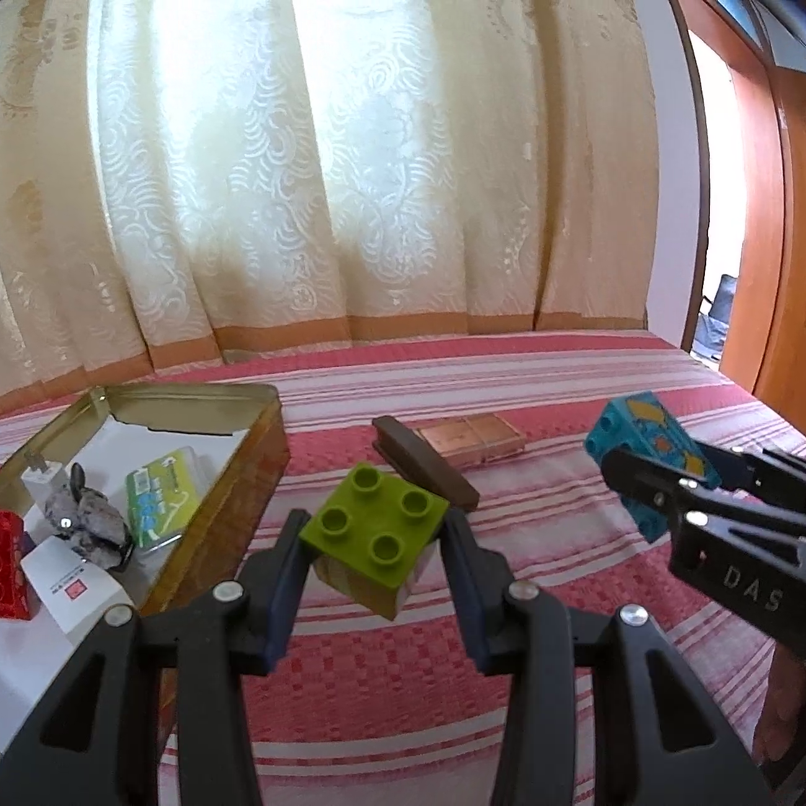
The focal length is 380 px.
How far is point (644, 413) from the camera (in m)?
0.144
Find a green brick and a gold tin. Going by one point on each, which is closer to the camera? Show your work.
Green brick: pixel (374, 527), depth: about 9.9 cm
Gold tin: pixel (256, 428), depth: about 21.0 cm
Compare the depths: 9.9 < 21.0
Closer to the camera: green brick
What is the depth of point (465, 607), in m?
0.079
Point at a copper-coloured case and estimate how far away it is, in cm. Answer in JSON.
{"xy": [473, 438], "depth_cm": 25.5}
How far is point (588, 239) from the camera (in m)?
0.419
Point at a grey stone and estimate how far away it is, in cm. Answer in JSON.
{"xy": [88, 527], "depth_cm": 14.0}
